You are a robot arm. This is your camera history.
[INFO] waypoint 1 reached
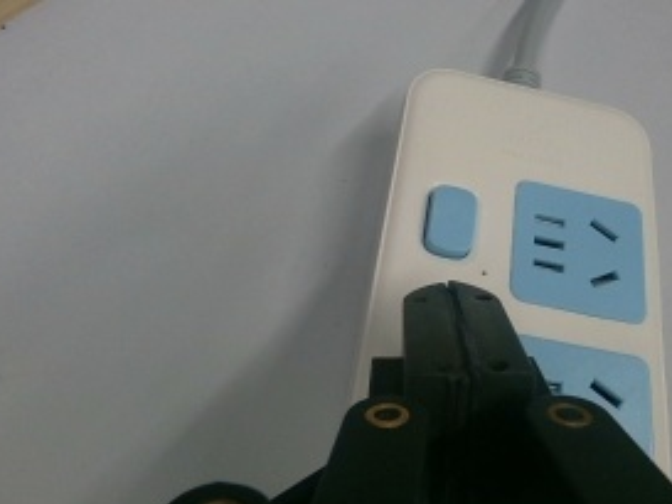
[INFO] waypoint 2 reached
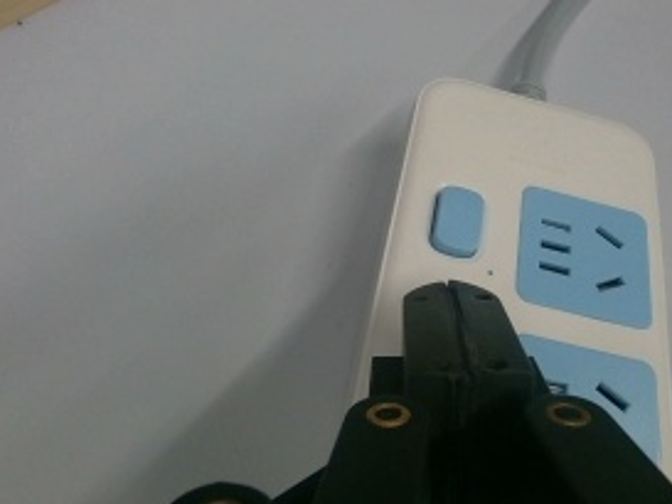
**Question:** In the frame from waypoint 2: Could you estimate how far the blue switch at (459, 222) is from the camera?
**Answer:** Around 12.7 centimeters.

